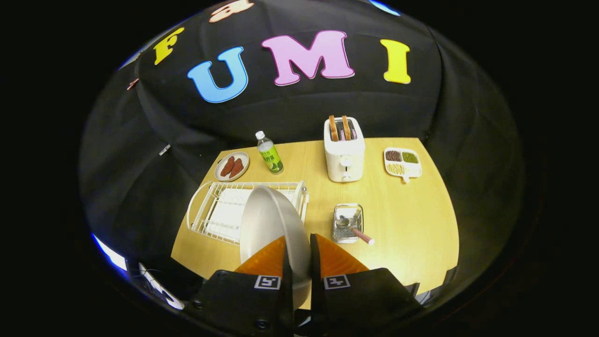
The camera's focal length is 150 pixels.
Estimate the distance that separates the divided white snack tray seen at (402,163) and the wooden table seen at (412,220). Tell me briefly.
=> Around 24.8 cm.
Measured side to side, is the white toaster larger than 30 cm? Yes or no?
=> no
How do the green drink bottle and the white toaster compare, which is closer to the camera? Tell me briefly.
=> Looks like the white toaster.
